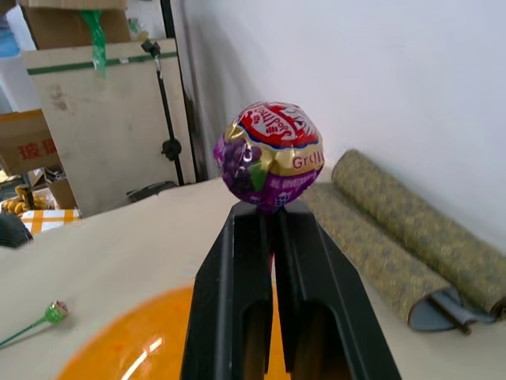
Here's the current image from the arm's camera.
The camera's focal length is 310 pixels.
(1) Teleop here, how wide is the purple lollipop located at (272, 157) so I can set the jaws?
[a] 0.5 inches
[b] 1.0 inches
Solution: b
